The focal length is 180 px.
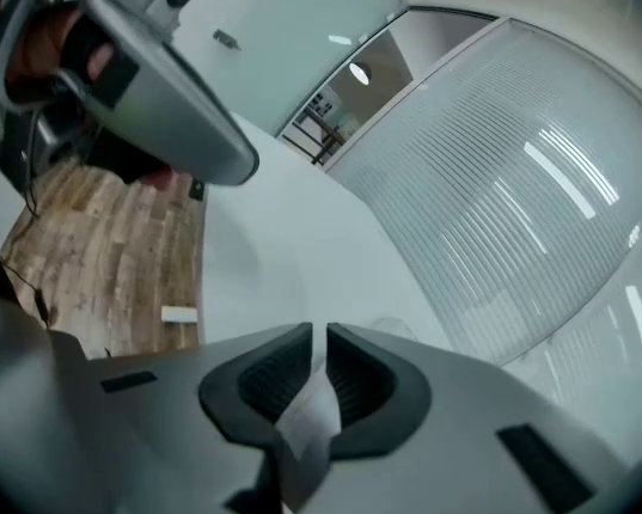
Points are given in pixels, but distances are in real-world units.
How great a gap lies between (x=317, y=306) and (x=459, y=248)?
54.0cm

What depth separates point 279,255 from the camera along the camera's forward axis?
20.4 cm

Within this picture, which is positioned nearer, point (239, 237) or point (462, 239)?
point (239, 237)

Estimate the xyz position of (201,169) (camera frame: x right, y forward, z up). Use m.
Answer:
(-0.052, 0.064, 0.037)

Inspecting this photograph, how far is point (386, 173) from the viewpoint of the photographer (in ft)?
2.250

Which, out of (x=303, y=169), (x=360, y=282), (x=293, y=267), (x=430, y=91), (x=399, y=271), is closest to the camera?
(x=293, y=267)

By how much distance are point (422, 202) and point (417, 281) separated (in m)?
0.282

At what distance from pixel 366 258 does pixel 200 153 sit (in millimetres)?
343

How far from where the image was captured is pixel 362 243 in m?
0.400

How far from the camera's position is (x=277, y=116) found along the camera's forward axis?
1279 millimetres

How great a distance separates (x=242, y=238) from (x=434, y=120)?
2.844 feet

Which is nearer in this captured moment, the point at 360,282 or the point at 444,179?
the point at 360,282

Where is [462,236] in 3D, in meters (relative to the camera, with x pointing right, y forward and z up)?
(0.454, 0.492, 0.057)

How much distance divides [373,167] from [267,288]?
29.89 inches

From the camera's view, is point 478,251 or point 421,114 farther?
point 421,114

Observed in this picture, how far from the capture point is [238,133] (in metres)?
0.063

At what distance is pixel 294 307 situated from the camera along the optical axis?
0.178m

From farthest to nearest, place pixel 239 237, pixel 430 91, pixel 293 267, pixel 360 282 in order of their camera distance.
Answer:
pixel 430 91, pixel 360 282, pixel 293 267, pixel 239 237

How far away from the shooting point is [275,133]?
142.2cm

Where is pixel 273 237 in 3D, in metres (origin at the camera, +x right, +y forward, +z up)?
(-0.058, 0.213, 0.023)

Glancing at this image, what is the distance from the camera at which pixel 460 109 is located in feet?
1.563

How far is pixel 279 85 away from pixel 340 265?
5.309 feet

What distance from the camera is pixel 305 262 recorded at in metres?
0.229
